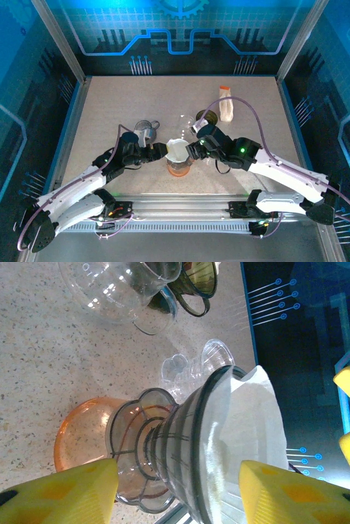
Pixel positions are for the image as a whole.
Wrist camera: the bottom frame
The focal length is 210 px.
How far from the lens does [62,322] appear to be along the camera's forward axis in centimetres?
21.6

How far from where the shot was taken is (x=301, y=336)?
2.094ft

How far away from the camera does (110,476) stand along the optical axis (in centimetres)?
8.4

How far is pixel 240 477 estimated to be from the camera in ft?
0.300

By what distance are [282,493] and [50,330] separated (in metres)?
0.228

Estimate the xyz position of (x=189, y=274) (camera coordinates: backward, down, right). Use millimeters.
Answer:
(-330, -185, 24)

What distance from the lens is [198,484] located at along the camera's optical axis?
0.086 metres

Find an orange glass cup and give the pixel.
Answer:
(82, 425)

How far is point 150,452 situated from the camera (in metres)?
0.150

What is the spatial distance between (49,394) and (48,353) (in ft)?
0.129

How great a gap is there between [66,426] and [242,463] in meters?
0.178

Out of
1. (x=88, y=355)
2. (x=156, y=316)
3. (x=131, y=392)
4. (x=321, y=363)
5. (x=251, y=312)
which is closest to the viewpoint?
(x=88, y=355)

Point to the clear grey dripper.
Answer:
(186, 425)

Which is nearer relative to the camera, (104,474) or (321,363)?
(104,474)

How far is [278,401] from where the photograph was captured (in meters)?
0.694

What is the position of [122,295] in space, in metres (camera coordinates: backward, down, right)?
(-0.217, -0.100, -0.054)

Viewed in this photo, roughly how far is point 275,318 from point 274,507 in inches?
28.89

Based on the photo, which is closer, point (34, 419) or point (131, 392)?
point (34, 419)

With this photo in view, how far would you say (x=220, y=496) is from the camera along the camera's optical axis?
0.093 metres
